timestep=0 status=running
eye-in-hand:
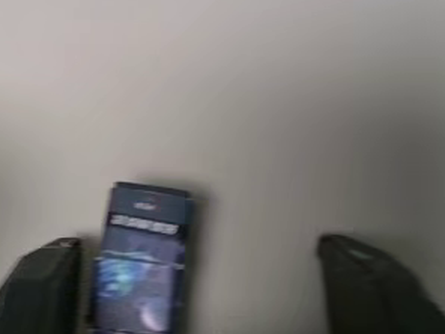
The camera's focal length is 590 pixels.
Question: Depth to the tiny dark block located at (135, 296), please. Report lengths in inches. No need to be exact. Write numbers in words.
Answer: Four inches.

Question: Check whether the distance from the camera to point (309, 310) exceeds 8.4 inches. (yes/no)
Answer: No.

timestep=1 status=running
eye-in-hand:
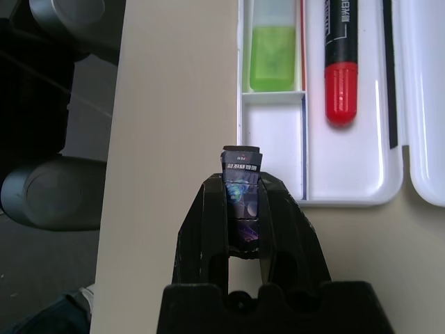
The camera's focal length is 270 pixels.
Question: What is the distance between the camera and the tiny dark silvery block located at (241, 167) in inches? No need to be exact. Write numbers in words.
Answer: Four inches.

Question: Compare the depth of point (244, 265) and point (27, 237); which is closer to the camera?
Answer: Point (244, 265).

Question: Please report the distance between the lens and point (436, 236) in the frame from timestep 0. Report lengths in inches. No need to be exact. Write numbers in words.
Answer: Five inches.

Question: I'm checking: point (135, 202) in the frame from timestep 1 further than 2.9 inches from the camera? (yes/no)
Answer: Yes.

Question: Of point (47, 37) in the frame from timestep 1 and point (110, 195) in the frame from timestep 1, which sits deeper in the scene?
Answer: Point (47, 37) in the frame from timestep 1.

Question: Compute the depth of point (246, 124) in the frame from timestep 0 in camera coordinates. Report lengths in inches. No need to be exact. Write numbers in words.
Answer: Five inches.

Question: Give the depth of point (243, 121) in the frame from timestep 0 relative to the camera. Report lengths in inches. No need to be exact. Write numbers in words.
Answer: Five inches.

